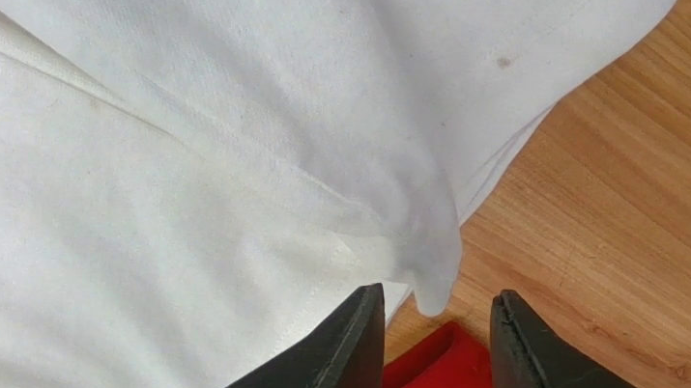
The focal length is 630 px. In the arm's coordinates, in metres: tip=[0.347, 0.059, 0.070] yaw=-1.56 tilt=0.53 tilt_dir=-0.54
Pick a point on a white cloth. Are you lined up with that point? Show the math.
White cloth: pixel (194, 88)
Spot straight below the gripper: (399, 236)
Offset right in the picture ≈ -0.050 m
Offset up in the picture ≈ 0.045 m
Picture right, in the arm's axes = (cos(yaw), sin(yaw)) = (cos(-1.56), sin(-1.56)) = (0.011, -1.000)
Picture up, in the arm's axes = (-sin(yaw), cos(yaw)) = (1.000, 0.011)
Move = offset right × picture right + offset up × picture up = -0.050 × (0.011, -1.000) + 0.045 × (1.000, 0.011) = (0.044, 0.050) m
Goal = tip + move = (0.347, 0.059) + (0.044, 0.050) = (0.391, 0.109) m
Distance to move = √(0.044² + 0.050²) = 0.067 m
Lined up (within 0.02 m)? 0.067 ≥ 0.02, so no
